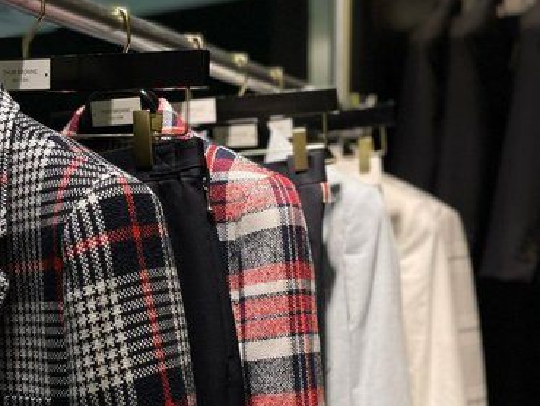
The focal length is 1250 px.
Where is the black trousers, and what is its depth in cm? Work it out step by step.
Position in the image: (311, 218)
Edges: (311, 151), (323, 364)
Size in pixels = √((323 − 311)² + (364 − 151)²) = 213 px
Actual size ≈ 35.8 cm
Depth = focal length × actual size / size in pixels = 1250 × 35.8 / 213 = 210.1 cm
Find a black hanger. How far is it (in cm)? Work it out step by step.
Position in the image: (130, 70)
Edges: (51, 73), (209, 67)
Size in pixels = √((209 − 51)² + (73 − 67)²) = 158 px
Actual size ≈ 22.3 cm
Depth = focal length × actual size / size in pixels = 1250 × 22.3 / 158 = 176.4 cm
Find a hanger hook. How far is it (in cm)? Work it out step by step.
Position in the image: (126, 27)
Edges: (121, 8), (129, 51)
Size in pixels = √((129 − 121)² + (51 − 8)²) = 44 px
Actual size ≈ 7.0 cm
Depth = focal length × actual size / size in pixels = 1250 × 7.0 / 44 = 198.9 cm
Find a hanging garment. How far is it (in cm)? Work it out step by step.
Position in the image: (263, 272)
Edges: (164, 100), (307, 403)
Size in pixels = √((307 − 164)² + (403 − 100)²) = 335 px
Actual size ≈ 47.8 cm
Depth = focal length × actual size / size in pixels = 1250 × 47.8 / 335 = 178.4 cm
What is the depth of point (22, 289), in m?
1.593
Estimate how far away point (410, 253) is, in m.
2.602
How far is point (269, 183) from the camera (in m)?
1.806
